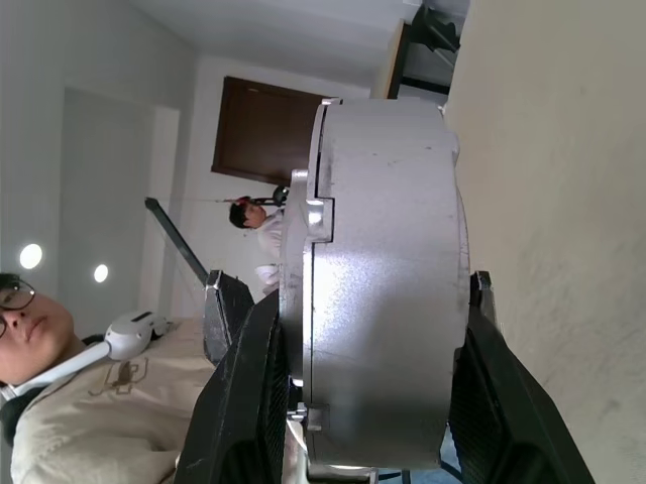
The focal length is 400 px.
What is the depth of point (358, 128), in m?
0.085
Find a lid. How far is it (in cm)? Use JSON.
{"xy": [299, 292], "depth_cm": 7.8}
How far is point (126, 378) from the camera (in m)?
0.653
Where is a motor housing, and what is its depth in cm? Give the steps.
Position in the image: (390, 273)
Edges: (303, 282), (469, 285)
Apparent size = √((469 - 303)² + (285 - 282)²) = 166 px
Physical size ≈ 2.9 cm
Distance = focal length × physical size / apparent size = 400 × 2.9 / 166 = 7.0 cm
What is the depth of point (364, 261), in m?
0.070
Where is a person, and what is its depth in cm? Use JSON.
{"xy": [62, 402], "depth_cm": 59.5}
